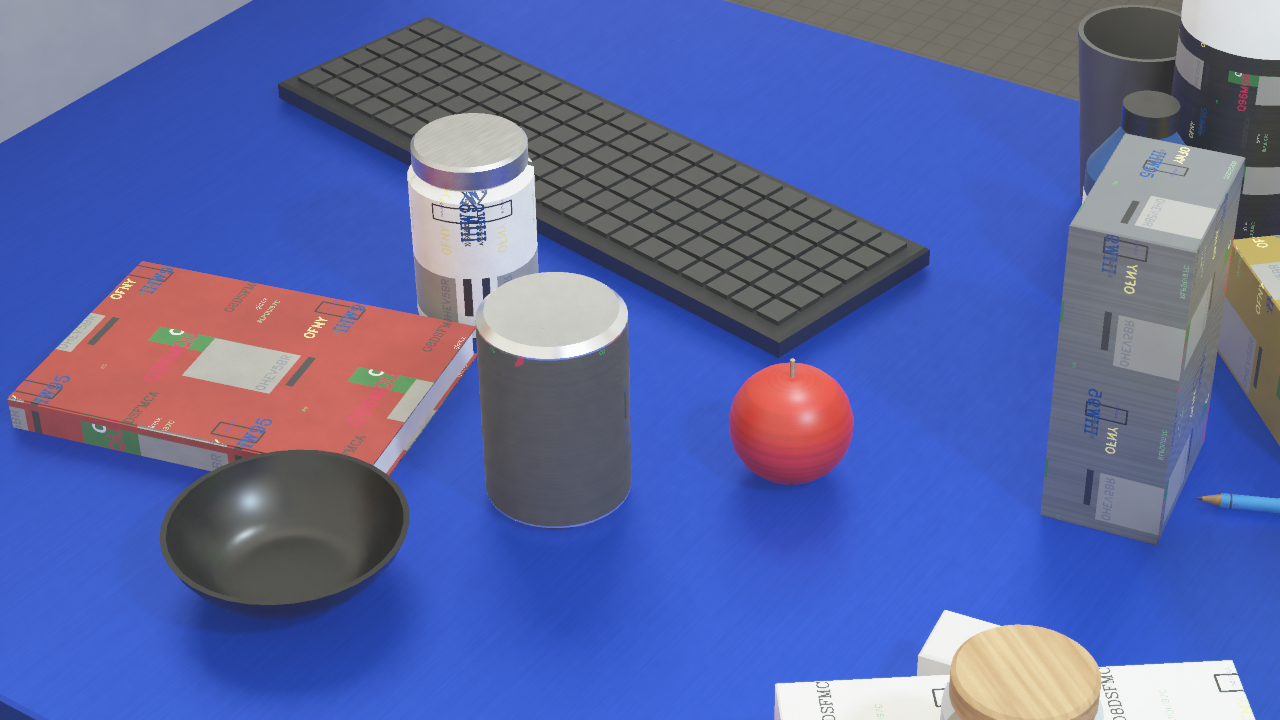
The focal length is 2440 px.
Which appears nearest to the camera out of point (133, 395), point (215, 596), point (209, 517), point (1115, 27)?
point (215, 596)

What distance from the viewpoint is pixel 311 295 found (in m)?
1.361

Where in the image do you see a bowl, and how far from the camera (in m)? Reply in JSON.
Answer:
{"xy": [285, 532], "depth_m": 1.212}

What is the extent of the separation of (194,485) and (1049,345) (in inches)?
18.59

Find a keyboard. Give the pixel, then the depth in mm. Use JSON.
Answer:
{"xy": [626, 186], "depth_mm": 1458}

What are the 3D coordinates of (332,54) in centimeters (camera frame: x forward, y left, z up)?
(164.0, 20.6, 20.5)

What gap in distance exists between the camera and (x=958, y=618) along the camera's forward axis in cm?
110.5

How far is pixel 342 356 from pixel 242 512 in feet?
0.433

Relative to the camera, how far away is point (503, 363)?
1164 millimetres

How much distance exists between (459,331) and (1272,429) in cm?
43.4

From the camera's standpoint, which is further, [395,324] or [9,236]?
[9,236]

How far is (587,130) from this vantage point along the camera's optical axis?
151.5 cm

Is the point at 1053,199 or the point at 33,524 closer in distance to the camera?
the point at 33,524

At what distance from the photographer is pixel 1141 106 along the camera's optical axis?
1296 mm

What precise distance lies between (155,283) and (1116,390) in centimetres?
54.5

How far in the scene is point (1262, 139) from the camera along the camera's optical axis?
1.313 m

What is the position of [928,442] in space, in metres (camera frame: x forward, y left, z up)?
(1.273, -0.150, -0.043)

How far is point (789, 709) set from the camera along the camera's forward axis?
1.047 metres

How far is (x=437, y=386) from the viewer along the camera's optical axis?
130.1 centimetres
